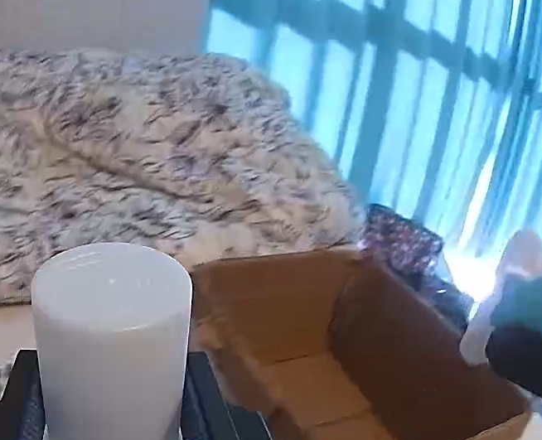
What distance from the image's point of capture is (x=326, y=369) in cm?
60.3

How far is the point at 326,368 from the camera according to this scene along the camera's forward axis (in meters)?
0.60

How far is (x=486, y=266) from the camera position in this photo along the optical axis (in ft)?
7.98

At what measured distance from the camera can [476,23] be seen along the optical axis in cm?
200.1

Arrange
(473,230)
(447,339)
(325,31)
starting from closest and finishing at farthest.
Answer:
1. (447,339)
2. (325,31)
3. (473,230)

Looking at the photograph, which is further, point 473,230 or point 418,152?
point 473,230

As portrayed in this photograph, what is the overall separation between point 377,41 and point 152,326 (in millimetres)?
1912

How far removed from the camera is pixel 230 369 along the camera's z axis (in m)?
0.38

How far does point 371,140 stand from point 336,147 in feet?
0.61

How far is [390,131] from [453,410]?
5.609 feet

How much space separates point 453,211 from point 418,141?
1.516 feet

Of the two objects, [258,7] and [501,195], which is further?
[501,195]

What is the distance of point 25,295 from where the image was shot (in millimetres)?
569

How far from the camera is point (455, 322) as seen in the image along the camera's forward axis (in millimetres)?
1918

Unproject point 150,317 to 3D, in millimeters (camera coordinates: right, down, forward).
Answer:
(-21, 17, 88)

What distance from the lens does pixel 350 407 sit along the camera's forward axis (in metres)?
0.55

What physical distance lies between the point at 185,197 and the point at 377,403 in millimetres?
411

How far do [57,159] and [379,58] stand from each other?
140.7 centimetres

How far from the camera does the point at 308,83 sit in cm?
171.4

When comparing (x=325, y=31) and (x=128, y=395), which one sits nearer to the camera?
(x=128, y=395)

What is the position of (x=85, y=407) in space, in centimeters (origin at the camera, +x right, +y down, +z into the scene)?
(-3.4, 3.6, 8.9)

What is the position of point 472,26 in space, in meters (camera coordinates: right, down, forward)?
(0.934, -0.814, 2.003)

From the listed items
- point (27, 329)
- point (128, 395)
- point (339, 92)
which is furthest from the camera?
point (339, 92)
